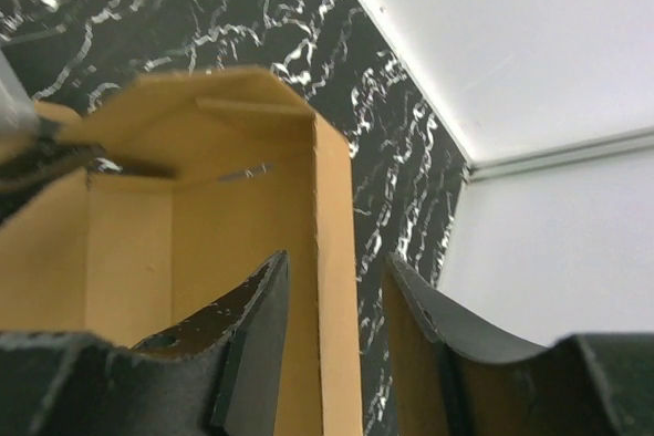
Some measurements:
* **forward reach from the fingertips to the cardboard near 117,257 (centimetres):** 9.1
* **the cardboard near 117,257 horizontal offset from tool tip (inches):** left by 6.2
